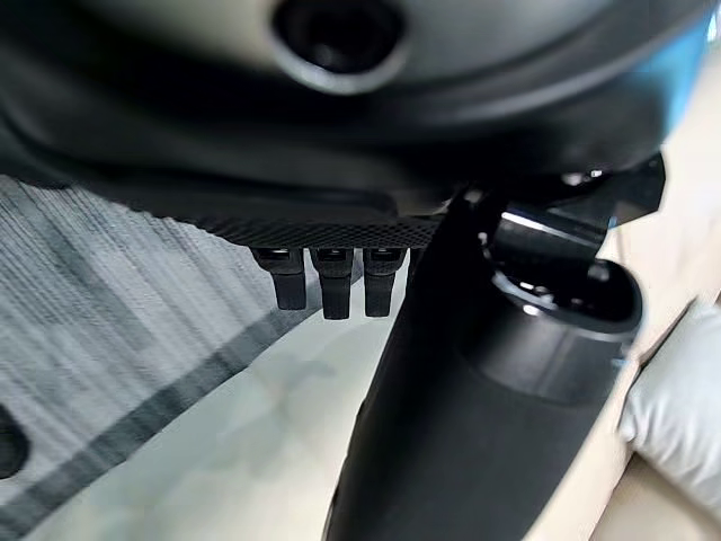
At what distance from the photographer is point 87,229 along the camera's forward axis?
18.90 inches

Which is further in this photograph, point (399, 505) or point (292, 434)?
point (292, 434)

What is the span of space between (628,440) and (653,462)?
6.6 cm

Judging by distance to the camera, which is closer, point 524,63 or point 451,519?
point 524,63

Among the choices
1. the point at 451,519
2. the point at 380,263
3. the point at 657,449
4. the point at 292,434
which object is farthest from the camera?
the point at 657,449

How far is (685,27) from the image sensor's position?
3.9cm

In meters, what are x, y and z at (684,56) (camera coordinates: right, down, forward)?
(0.039, -0.029, 0.042)

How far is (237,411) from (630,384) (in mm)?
682

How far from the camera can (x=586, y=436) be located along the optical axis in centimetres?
5.5

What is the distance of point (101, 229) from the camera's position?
0.49 meters

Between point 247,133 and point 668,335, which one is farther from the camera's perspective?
point 668,335

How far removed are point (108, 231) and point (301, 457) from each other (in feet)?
1.41

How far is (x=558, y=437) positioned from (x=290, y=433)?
0.32 meters

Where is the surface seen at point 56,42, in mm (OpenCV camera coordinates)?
(-36, -27, 37)

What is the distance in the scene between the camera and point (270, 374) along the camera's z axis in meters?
0.39

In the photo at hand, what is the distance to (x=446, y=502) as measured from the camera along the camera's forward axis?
2.38 inches

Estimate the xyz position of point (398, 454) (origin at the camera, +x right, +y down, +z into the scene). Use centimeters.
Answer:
(0.4, 3.2, 6.3)

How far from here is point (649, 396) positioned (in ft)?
2.05

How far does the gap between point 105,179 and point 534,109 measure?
6.4 cm

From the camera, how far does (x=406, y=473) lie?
0.06 m

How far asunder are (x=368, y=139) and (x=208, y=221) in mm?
42

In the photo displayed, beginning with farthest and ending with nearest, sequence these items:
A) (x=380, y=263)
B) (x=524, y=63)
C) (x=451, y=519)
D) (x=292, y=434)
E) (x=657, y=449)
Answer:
(x=657, y=449), (x=292, y=434), (x=380, y=263), (x=451, y=519), (x=524, y=63)

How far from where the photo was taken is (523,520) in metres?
0.06
